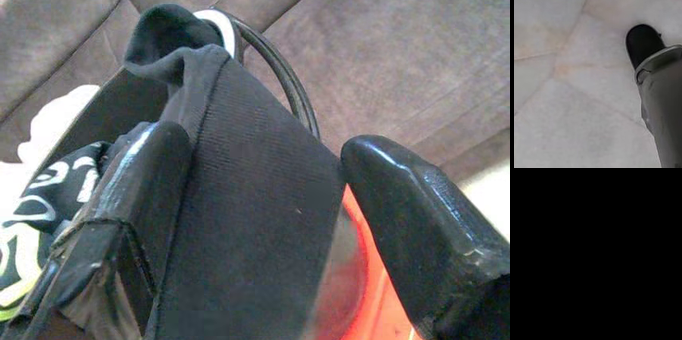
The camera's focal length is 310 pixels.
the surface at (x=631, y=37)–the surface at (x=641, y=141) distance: 8.6 inches
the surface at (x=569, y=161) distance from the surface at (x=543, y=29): 11.4 inches
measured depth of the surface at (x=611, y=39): 24.1 inches
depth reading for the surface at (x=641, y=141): 25.3 inches
